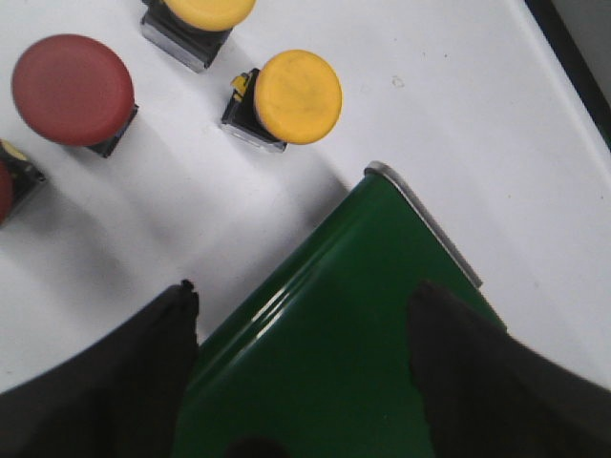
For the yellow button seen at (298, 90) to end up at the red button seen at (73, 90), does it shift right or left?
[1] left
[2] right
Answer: 1
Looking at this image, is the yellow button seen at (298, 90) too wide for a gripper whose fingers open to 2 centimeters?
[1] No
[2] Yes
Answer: 2
